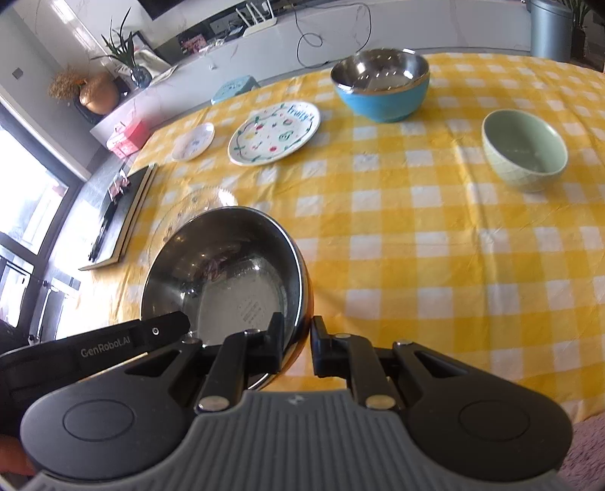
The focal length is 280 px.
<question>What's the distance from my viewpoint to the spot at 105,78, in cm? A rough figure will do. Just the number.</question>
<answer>144</answer>
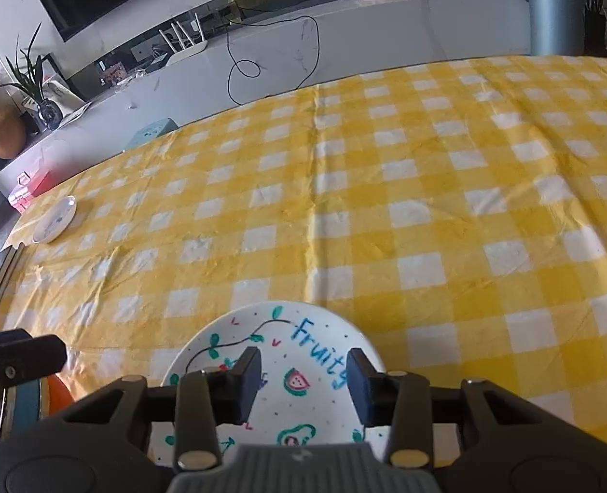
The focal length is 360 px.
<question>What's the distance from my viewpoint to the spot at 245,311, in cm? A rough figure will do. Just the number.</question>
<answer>23</answer>
